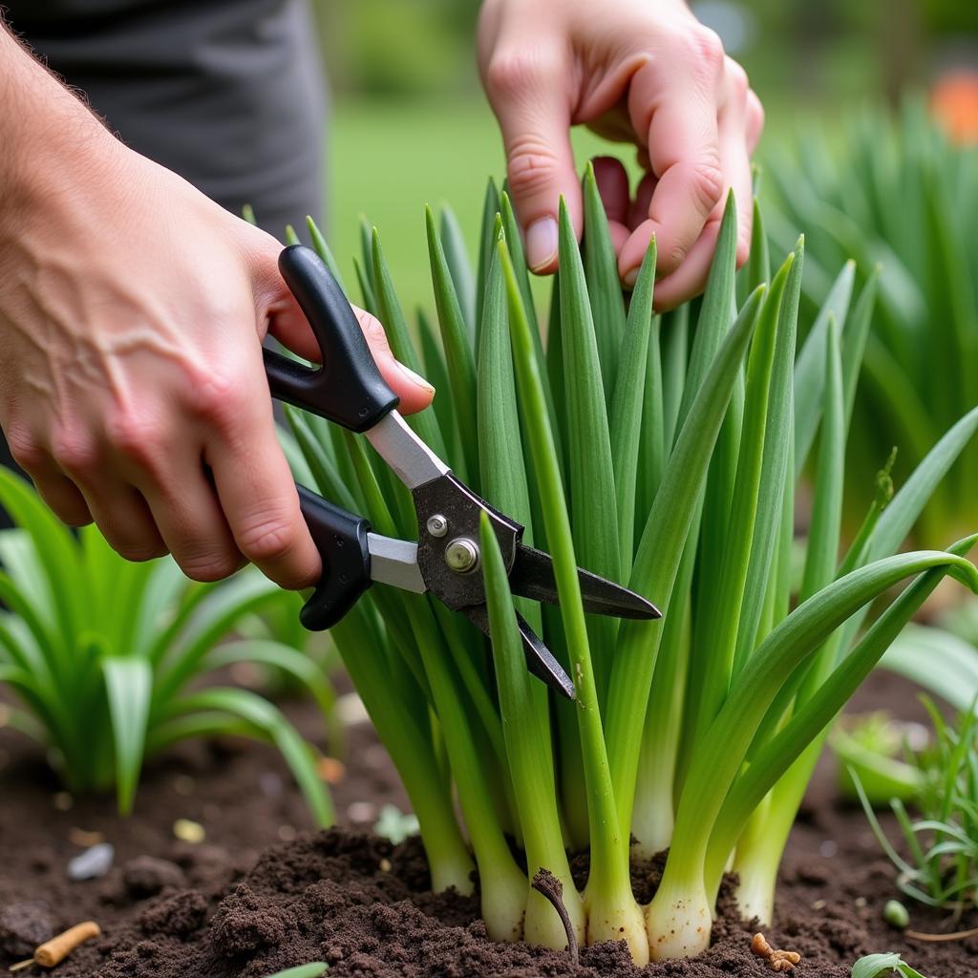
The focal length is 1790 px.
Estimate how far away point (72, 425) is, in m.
0.601
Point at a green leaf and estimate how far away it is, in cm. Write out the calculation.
Location: (666, 555)
Endpoints: (623, 828), (760, 288)
Size in pixels = √((760 − 623)² + (828 − 288)²) = 557 px
Actual size ≈ 19.5 cm
Distance = focal length × actual size / size in pixels = 1790 × 19.5 / 557 = 62.7 cm
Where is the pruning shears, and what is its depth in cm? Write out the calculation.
Location: (428, 487)
Endpoints: (279, 260), (568, 698)
Size in pixels = √((568 − 279)² + (698 − 260)²) = 525 px
Actual size ≈ 18.7 cm
Distance = focal length × actual size / size in pixels = 1790 × 18.7 / 525 = 63.8 cm
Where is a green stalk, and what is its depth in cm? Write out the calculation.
Location: (595, 755)
Endpoints: (501, 242), (639, 961)
Size in pixels = √((639 − 501)² + (961 − 242)²) = 732 px
Actual size ≈ 25.0 cm
Distance = focal length × actual size / size in pixels = 1790 × 25.0 / 732 = 61.1 cm
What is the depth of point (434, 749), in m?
0.728
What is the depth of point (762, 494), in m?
0.655
